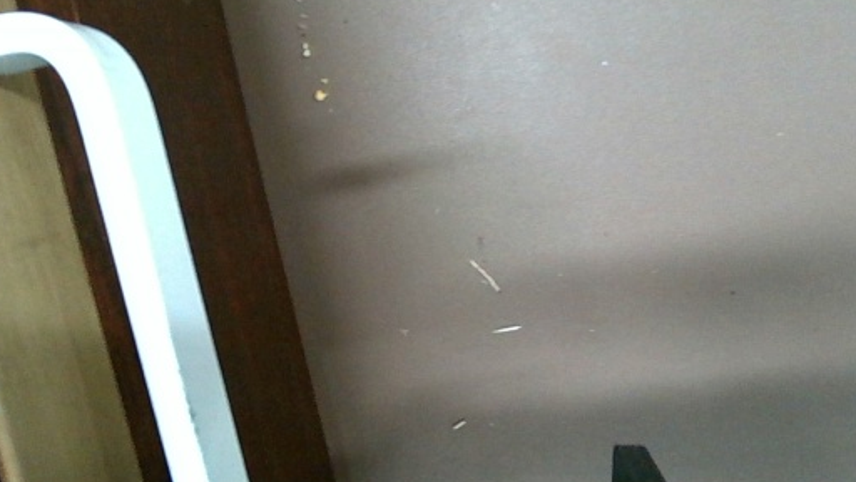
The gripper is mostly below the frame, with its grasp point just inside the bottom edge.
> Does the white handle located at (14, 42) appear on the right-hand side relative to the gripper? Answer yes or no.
no
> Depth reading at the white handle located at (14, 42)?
around 4.9 inches
